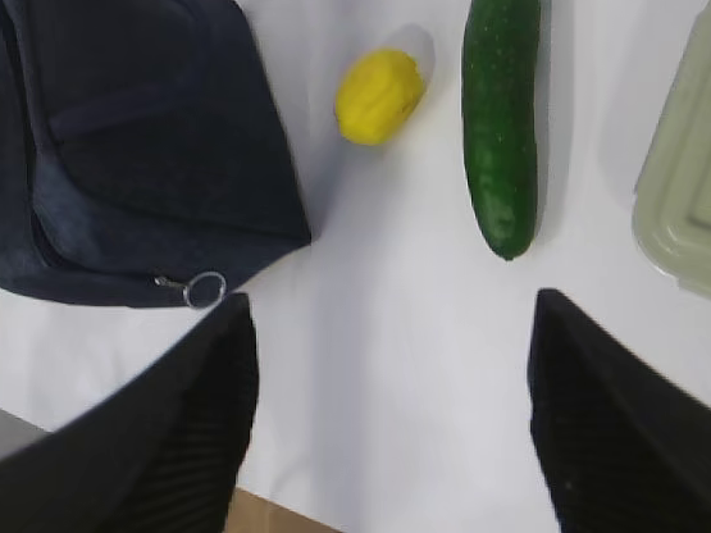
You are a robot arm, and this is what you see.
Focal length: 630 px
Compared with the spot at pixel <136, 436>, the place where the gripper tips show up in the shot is higher.
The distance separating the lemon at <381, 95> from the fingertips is 286 mm.
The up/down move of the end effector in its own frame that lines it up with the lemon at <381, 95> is 28 mm down.
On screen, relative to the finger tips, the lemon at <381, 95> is higher.
